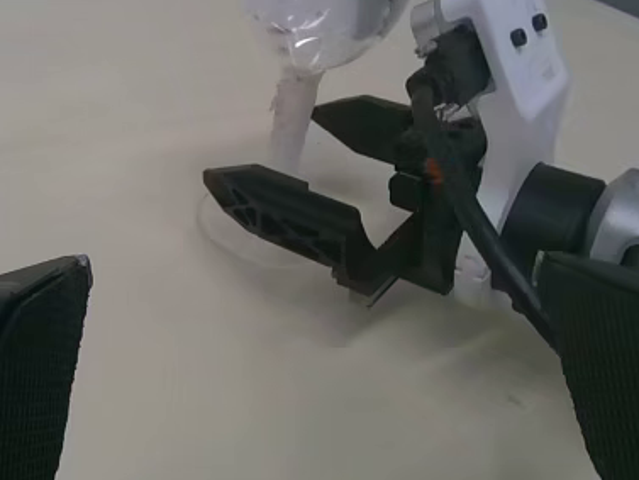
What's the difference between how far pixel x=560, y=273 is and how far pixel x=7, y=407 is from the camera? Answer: 1.3 inches
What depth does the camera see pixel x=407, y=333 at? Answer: 11.2 inches
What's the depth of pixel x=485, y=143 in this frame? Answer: 9.4 inches
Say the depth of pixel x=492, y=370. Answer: 11.0 inches
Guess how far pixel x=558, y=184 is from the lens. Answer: 9.6 inches
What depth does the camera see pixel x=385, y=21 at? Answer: 9.3 inches
